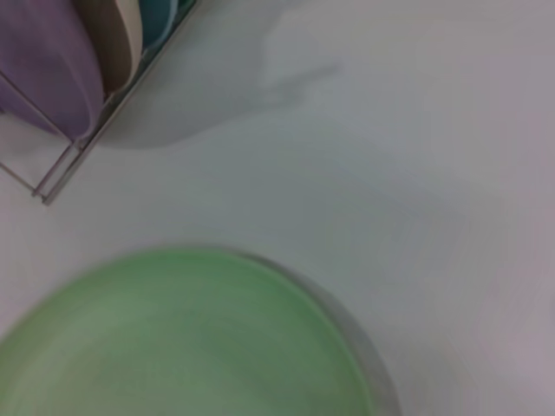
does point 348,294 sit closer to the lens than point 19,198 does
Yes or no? yes
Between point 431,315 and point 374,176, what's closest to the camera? point 431,315
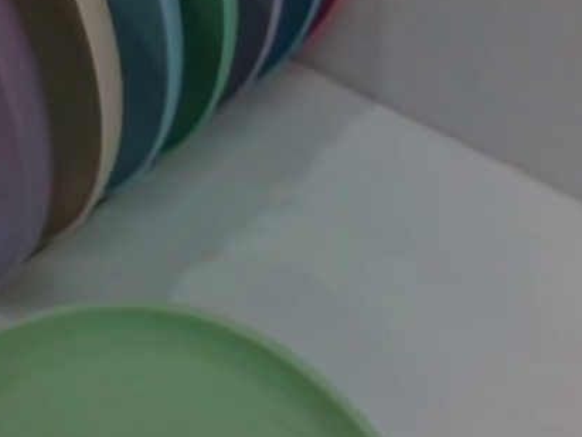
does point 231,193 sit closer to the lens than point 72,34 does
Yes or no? no
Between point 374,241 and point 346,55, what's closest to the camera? point 374,241
